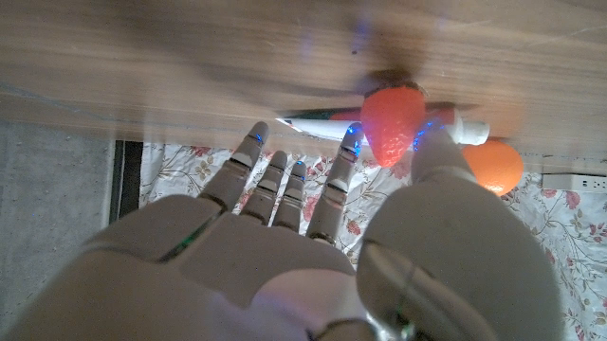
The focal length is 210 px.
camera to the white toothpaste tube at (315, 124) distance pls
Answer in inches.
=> It's roughly 8.1 inches from the lens.
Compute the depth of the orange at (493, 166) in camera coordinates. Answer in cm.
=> The depth is 26.3 centimeters.
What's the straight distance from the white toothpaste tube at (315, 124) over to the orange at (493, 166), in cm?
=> It's about 23.3 centimeters.
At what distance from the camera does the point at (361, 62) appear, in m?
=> It's 0.121 meters away.
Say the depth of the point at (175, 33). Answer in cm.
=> Looks like 10.7 centimeters.
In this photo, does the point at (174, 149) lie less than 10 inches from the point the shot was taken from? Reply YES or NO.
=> NO.
